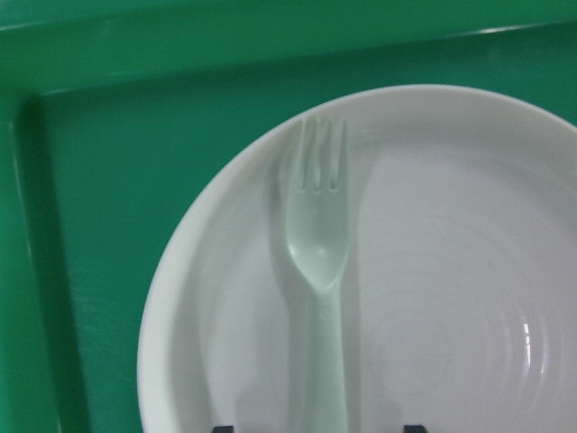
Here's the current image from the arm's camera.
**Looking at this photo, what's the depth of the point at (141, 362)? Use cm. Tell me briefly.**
Close to 13.4 centimeters.

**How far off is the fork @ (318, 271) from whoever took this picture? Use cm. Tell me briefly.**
14.5 centimeters or so.

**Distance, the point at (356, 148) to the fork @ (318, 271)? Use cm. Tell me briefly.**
I get 4.5 centimeters.

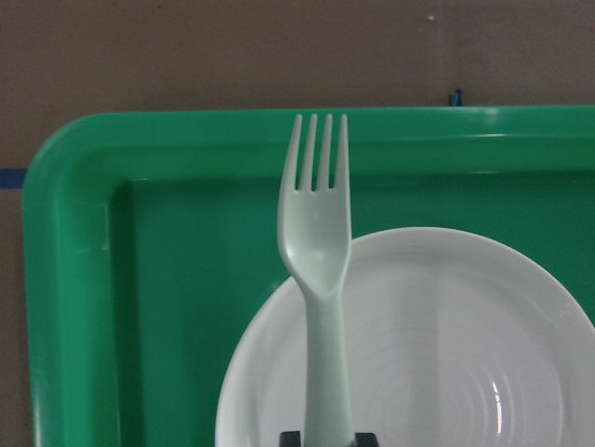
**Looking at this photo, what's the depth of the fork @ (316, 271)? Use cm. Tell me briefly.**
Close to 14.3 centimeters.

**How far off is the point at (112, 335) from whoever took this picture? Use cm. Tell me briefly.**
19.5 centimeters or so.

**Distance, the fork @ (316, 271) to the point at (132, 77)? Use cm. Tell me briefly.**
I get 14.0 centimeters.

